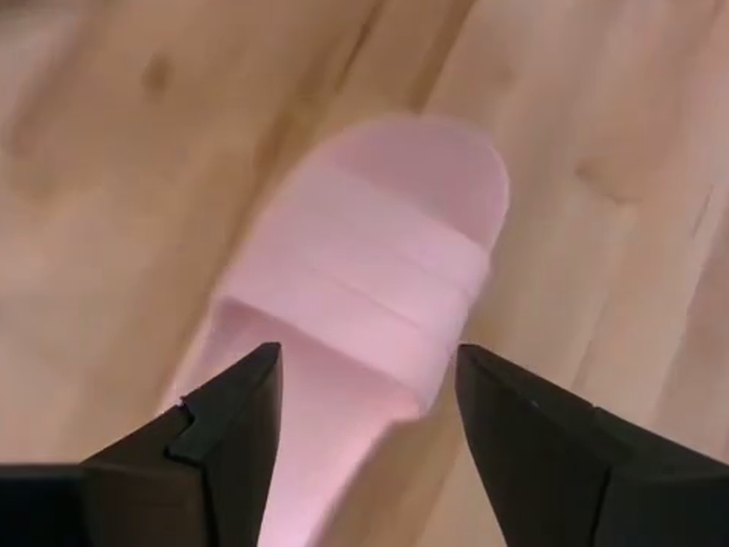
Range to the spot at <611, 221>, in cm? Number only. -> 27.7
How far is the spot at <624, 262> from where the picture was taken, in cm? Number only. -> 27.6
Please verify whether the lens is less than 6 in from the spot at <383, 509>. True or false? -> false
